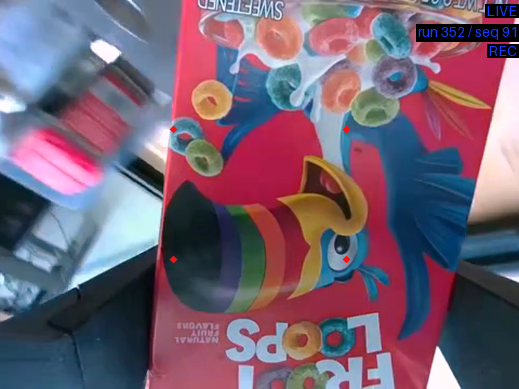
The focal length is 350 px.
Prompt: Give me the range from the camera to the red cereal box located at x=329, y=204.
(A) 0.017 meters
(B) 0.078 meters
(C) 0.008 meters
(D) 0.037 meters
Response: (B) 0.078 meters

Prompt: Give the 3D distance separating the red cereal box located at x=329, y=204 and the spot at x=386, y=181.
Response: 0.014 meters.

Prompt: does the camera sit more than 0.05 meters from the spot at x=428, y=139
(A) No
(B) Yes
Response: (B) Yes

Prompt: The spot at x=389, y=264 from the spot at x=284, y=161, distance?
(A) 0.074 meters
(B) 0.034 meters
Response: (B) 0.034 meters

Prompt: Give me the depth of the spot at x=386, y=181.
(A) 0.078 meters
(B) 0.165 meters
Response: (A) 0.078 meters

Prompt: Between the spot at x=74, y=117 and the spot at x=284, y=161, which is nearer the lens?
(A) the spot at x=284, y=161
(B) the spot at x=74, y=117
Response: (A) the spot at x=284, y=161

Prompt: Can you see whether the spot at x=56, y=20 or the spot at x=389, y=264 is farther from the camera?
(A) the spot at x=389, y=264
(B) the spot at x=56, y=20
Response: (B) the spot at x=56, y=20

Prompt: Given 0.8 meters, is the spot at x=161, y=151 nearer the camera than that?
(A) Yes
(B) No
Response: (A) Yes

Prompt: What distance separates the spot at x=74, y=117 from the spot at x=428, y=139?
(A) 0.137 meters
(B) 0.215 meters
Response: (B) 0.215 meters

